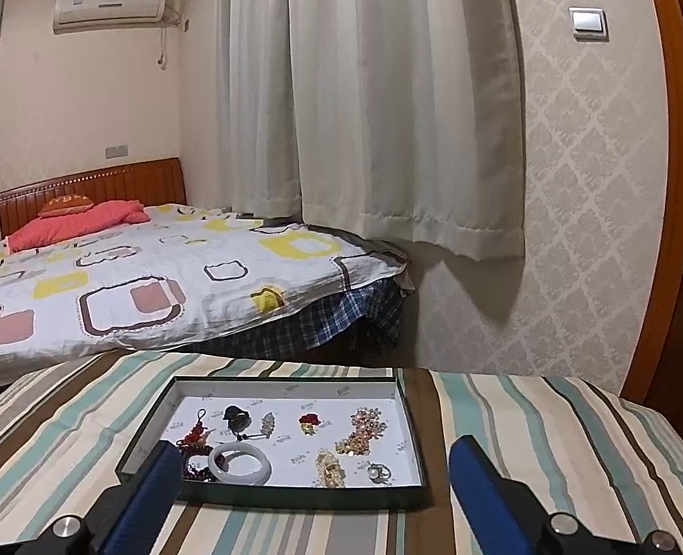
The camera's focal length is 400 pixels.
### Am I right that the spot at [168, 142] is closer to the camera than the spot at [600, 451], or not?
No

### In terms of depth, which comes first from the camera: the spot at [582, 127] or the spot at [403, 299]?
The spot at [582, 127]

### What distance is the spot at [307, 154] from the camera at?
1.36 m

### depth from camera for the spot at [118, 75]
2.26 m

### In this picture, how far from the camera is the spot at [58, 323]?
0.71 m

